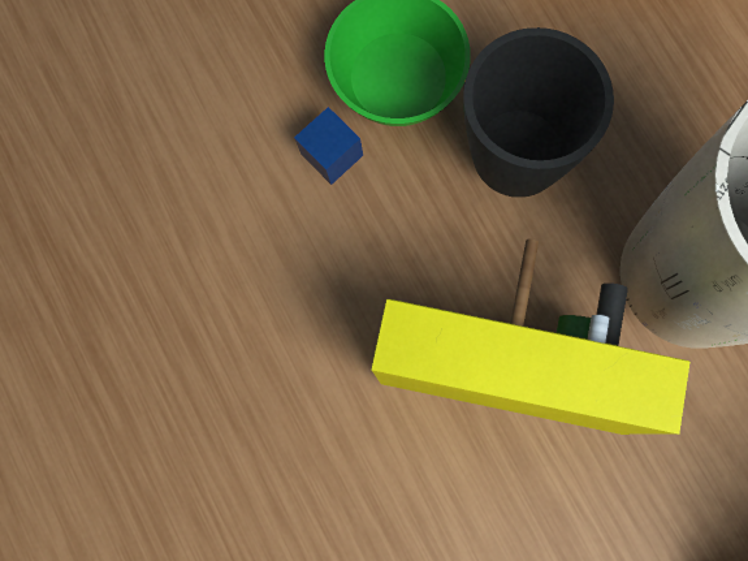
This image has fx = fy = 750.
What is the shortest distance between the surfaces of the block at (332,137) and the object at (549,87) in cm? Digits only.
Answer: 5.8
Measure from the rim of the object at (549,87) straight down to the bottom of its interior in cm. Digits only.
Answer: 6.7
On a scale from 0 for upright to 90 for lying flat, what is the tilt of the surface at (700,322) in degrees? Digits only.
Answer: 2
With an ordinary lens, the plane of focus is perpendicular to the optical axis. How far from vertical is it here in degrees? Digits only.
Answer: 78
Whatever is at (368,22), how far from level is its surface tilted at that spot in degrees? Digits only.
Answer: 69
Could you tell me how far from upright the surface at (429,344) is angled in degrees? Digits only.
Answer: 90
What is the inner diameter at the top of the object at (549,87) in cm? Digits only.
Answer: 6.4
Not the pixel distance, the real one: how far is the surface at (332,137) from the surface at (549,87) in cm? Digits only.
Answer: 12.0
